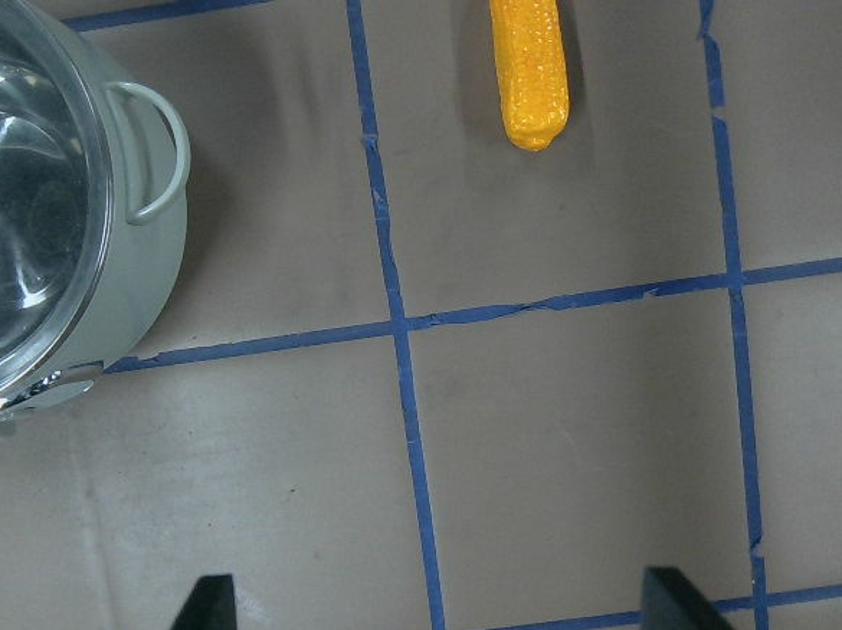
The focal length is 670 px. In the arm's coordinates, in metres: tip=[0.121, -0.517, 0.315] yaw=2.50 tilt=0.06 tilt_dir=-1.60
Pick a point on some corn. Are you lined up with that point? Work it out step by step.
Corn: at (527, 25)
Where the gripper would land: (417, 405)
Offset right in the picture: about 0.072 m
Offset up in the picture: about 0.245 m
Picture right, in the arm's axes = (cos(yaw), sin(yaw)) = (cos(2.50), sin(2.50)) = (-0.801, 0.598)
Picture up, in the arm's axes = (-sin(yaw), cos(yaw)) = (-0.598, -0.801)
Move = offset right * picture right + offset up * picture up = 0.072 * (-0.801, 0.598) + 0.245 * (-0.598, -0.801) = (-0.204, -0.153) m
Target = tip + move = (0.121, -0.517) + (-0.204, -0.153) = (-0.083, -0.670) m
Distance to move = sqrt((-0.204)^2 + (-0.153)^2) = 0.255 m
Lined up (within 0.02 m)? 0.255 >= 0.02, so no
